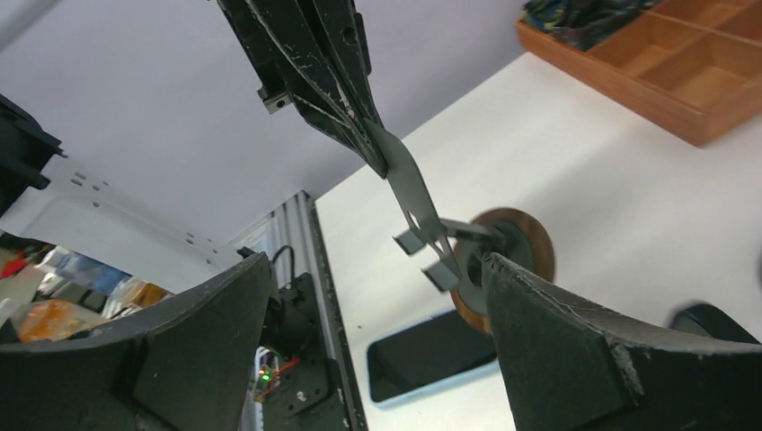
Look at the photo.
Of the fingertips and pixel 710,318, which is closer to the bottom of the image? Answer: Pixel 710,318.
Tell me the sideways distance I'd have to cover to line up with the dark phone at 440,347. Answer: 65 mm to the right.
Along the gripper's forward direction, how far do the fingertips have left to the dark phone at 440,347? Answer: Approximately 66 mm.
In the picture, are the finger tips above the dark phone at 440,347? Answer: Yes.
